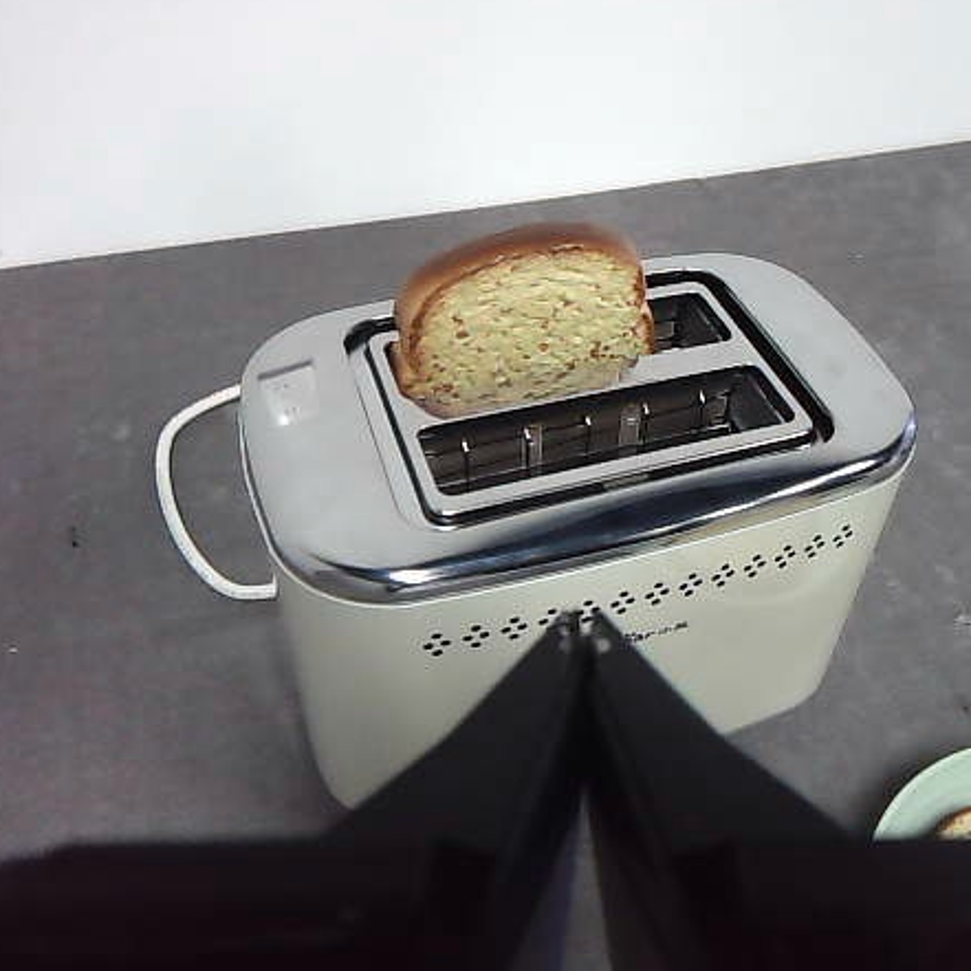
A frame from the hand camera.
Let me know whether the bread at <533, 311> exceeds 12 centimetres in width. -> no
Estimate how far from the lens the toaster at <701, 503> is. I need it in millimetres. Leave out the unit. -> 343
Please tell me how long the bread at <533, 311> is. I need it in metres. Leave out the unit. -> 0.098
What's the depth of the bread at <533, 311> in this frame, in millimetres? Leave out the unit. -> 389
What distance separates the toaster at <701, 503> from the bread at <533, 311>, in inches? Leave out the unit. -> 4.1
